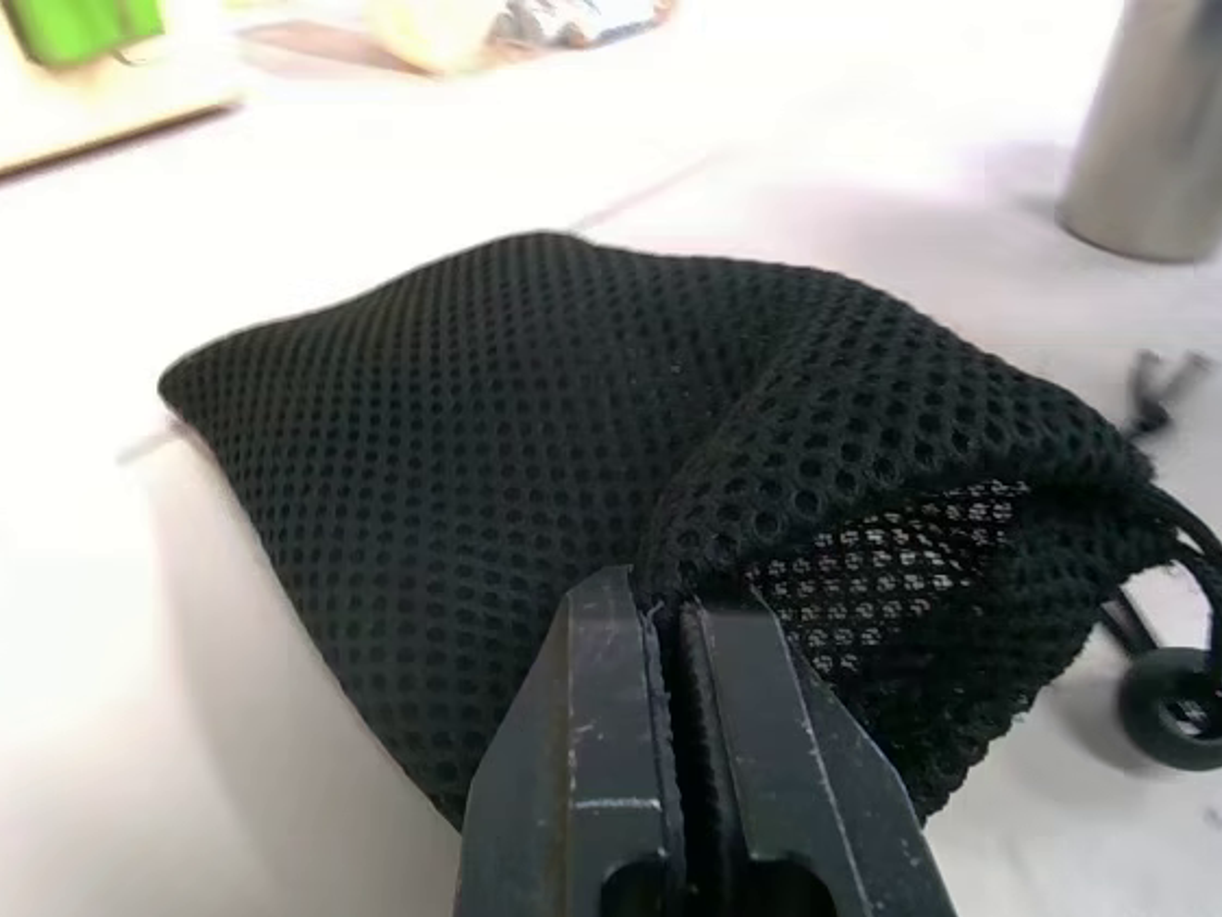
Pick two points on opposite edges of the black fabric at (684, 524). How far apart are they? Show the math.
Actual size ~ 12.9 cm
Edges: (258, 533), (1155, 516)
Size in pixels = sqrt((1155 - 258)**2 + (533 - 516)**2) = 897 px
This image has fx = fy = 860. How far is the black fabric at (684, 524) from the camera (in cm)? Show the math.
Depth = focal length * actual size / size in pixels = 860 * 12.9 / 897 = 12.4 cm
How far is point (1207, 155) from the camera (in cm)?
21.5
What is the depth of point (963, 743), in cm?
9.7
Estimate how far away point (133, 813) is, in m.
0.11
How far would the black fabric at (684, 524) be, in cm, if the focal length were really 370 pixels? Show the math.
Depth = focal length * actual size / size in pixels = 370 * 12.9 / 897 = 5.3 cm
